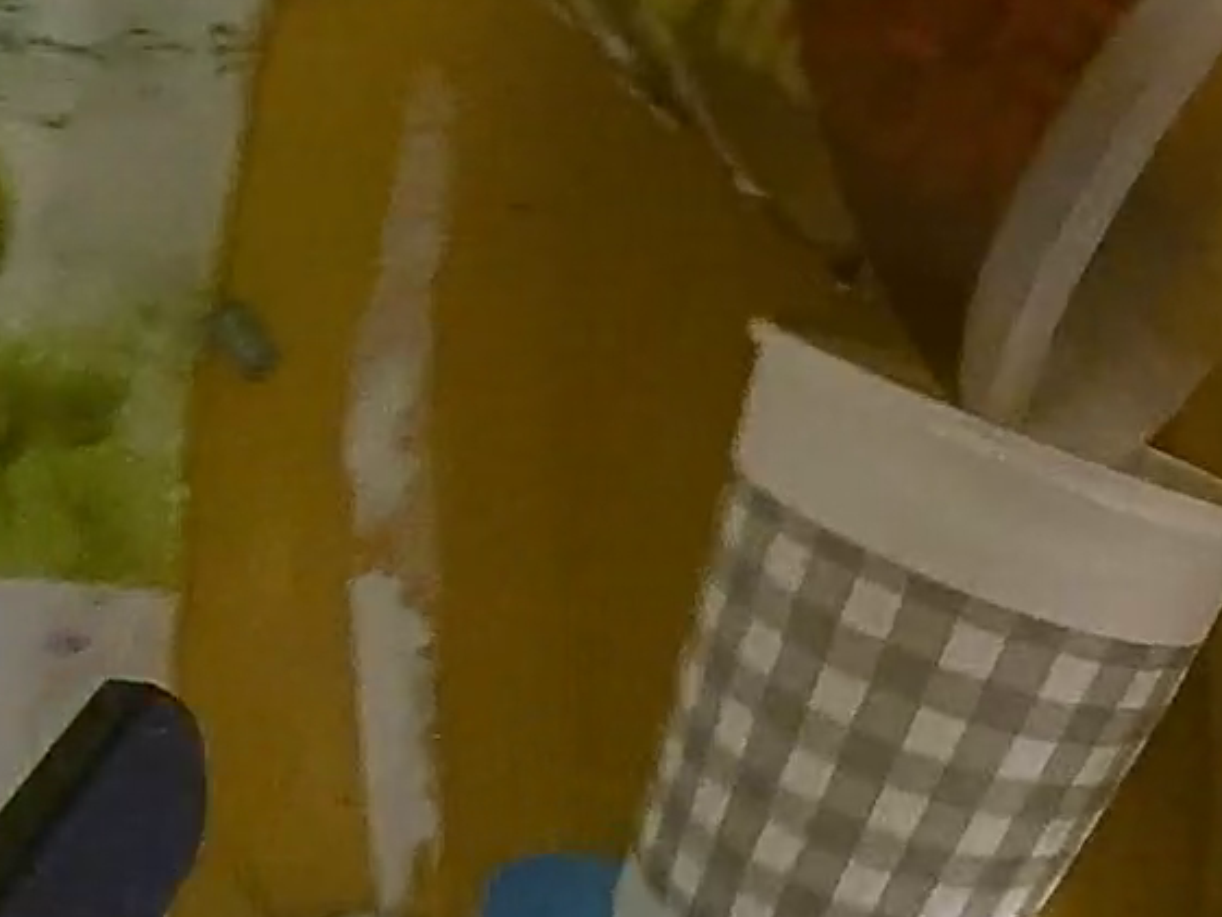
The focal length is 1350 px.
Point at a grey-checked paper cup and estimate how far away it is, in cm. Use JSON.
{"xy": [948, 624], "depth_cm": 14.2}
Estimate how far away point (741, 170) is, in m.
0.171
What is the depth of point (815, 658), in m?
0.148
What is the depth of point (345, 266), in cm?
24.8
